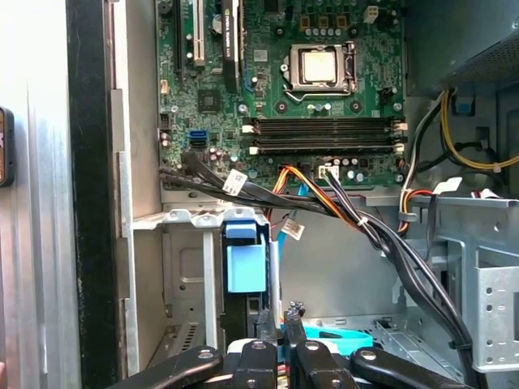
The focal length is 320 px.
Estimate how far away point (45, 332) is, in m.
0.328
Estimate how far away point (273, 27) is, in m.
0.316
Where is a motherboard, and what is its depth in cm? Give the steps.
Location: (272, 84)
Edge pixels: (160, 94), (403, 94)
Size in the image = 403 - 160 = 243 px
Real size ≈ 24.3 cm
Distance = focal length * real size / size in the image = 320 * 24.3 / 243 = 32.0 cm
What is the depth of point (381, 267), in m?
0.347
